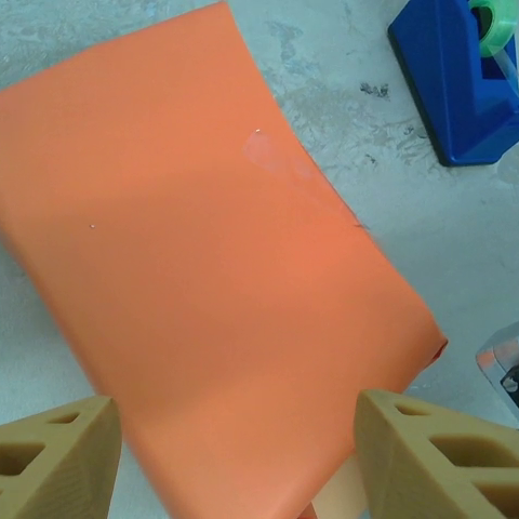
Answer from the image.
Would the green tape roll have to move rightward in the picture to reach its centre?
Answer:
No
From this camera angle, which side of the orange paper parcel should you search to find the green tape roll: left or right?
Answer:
Right
